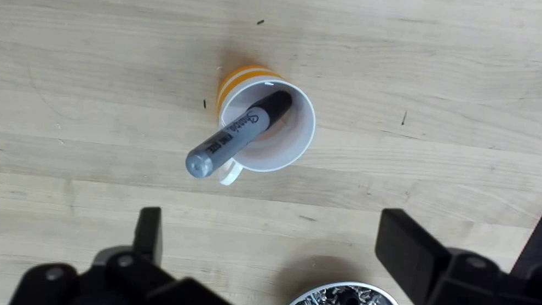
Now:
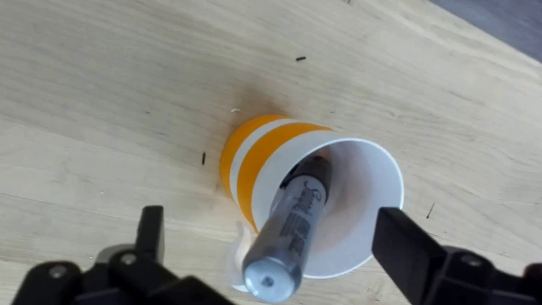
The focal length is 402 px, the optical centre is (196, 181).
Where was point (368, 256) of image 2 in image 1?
[297, 154]
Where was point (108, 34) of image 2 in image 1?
[127, 36]
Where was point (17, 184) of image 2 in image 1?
[94, 136]
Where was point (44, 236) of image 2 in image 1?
[115, 165]
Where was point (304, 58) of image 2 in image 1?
[263, 21]
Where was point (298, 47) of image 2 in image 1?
[256, 14]
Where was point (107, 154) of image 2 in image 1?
[141, 110]
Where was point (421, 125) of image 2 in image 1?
[378, 51]
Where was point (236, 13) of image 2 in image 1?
[206, 2]
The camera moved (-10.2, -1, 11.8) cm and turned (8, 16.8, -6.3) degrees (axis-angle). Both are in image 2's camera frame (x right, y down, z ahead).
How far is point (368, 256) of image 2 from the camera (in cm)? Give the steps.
Same point in image 1: (297, 154)
Lens distortion: small
Corrected for the turn = (297, 154) rotated by (-8, -16.8, 6.3) degrees = (176, 215)
Parallax in x = 176 - 368 = -192 px
Pixels from centre = 176 - 196 = -20 px
Depth = (focal length × move right - pixels from centre × move ahead) / parallax = (402 × (-10.2) - (-20) × 11.8) / (-192) = (-4100.4 - (-236)) / (-192) = -3864.4 / (-192) = 20.1 cm
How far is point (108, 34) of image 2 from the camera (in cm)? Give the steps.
Same point in image 1: (127, 36)
Lens distortion: small
Corrected for the turn = (127, 36) rotated by (-8, -16.8, 6.3) degrees = (16, 73)
Parallax in x = 16 - 108 = -92 px
Pixels from centre = 16 - 196 = -180 px
Depth = (focal length × move right - pixels from centre × move ahead) / parallax = (402 × (-10.2) - (-180) × 11.8) / (-92) = (-4100.4 - (-2124)) / (-92) = -1976.4 / (-92) = 21.5 cm
